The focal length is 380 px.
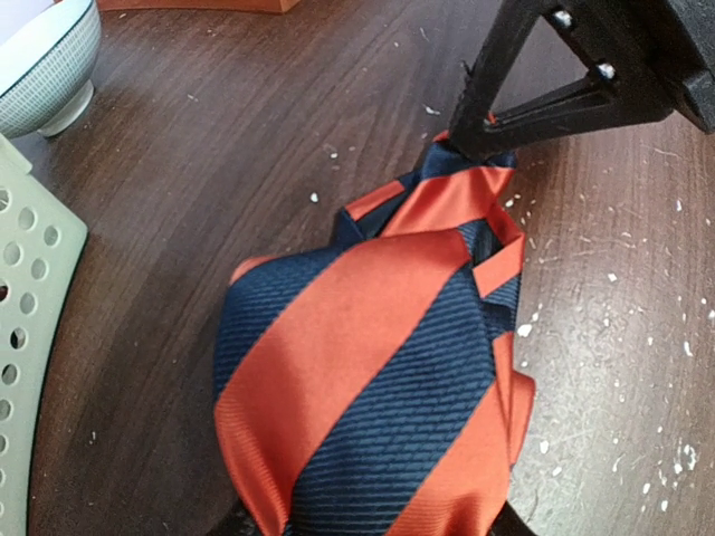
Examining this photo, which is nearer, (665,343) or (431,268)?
(431,268)

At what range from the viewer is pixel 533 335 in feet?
0.39

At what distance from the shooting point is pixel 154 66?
185 mm

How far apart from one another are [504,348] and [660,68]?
0.09m

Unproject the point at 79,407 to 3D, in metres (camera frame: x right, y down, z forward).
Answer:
(-0.117, 0.052, 0.115)

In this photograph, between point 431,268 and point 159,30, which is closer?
point 431,268

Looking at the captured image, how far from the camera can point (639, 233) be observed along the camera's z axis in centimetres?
12.9

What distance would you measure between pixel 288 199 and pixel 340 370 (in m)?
0.09

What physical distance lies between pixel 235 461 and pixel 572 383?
106 mm

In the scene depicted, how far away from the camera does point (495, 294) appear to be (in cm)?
11.5

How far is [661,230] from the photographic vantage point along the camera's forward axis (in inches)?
5.09

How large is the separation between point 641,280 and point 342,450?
132 mm

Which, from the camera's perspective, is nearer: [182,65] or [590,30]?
[590,30]

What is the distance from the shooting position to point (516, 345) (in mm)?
118

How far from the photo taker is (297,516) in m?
0.06

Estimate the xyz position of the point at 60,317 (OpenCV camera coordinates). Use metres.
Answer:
(-0.138, 0.017, 0.129)

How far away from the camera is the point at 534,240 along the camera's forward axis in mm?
130

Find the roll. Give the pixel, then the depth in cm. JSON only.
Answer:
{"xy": [380, 356], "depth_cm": 6.7}
